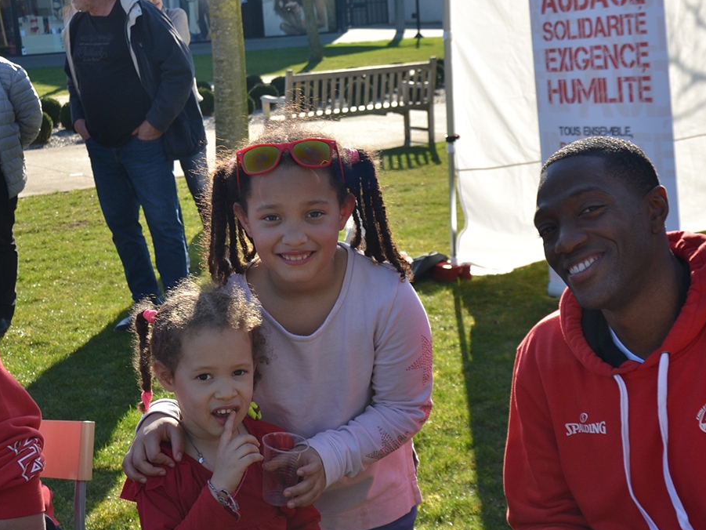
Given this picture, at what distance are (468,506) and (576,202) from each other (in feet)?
7.47

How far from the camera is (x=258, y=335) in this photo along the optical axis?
2.42 meters

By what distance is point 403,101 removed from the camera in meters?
13.3

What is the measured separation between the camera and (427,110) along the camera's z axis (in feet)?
45.2

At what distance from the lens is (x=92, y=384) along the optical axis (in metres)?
5.66

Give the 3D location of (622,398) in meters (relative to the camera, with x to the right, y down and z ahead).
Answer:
(0.59, 0.29, 2.14)

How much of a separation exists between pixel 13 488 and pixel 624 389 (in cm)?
139

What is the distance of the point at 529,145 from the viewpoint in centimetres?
766

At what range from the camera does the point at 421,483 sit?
433cm

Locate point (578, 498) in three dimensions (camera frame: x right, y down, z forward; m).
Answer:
(0.53, 0.55, 2.27)

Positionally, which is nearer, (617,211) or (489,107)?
(617,211)

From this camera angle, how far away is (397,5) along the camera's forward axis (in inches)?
1522

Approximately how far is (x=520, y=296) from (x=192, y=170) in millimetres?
2600

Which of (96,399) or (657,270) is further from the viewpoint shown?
(96,399)

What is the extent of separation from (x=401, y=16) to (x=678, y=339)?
3842 centimetres

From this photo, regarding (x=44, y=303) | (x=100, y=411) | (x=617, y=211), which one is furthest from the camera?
(x=44, y=303)

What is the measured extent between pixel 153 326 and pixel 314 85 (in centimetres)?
1052

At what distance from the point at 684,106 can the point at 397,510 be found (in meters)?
5.95

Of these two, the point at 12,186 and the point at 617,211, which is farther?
the point at 12,186

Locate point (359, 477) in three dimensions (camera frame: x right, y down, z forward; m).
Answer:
(0.02, 0.56, 2.54)

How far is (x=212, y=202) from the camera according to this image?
2.65m

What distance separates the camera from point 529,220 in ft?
25.3

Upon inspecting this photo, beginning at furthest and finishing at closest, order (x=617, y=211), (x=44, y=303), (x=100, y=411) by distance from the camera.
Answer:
(x=44, y=303)
(x=100, y=411)
(x=617, y=211)
